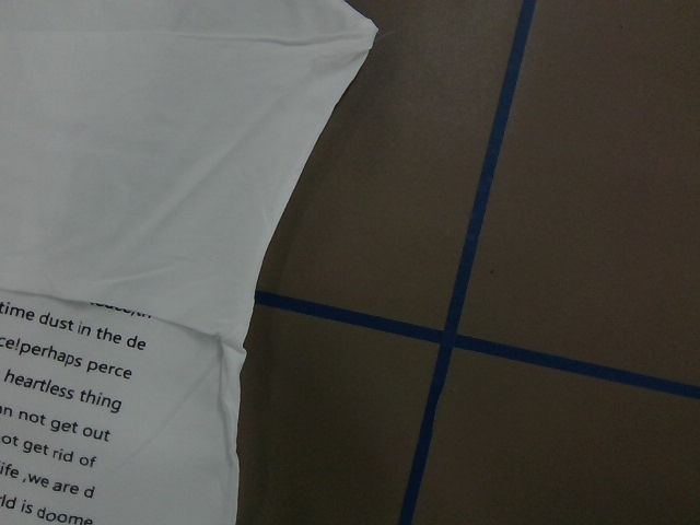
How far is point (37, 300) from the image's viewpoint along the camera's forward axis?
359 millimetres

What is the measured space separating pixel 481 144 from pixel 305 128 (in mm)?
132

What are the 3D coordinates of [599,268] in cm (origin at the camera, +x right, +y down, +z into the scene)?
(19.0, 0.6, 38.7)

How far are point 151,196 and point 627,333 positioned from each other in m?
0.372

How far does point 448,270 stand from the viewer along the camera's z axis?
380mm

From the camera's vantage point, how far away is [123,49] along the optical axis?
1.195ft

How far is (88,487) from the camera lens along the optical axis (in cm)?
36.0

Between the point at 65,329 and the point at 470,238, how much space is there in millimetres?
302

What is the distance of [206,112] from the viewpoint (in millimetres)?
367

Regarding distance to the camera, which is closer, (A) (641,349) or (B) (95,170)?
(B) (95,170)

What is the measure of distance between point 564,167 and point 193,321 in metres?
0.300

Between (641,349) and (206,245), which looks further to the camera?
(641,349)

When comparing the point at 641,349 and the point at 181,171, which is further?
the point at 641,349

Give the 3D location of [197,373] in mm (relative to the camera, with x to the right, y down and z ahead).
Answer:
(-111, 81, 364)

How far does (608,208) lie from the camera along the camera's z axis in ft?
1.271

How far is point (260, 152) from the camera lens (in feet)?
1.212

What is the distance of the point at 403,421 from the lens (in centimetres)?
37.8

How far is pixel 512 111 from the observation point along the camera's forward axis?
382 millimetres

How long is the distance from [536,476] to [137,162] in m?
0.378

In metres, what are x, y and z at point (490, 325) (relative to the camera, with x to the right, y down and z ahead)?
(0.105, 0.049, 0.382)

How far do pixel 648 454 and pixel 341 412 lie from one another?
0.790ft
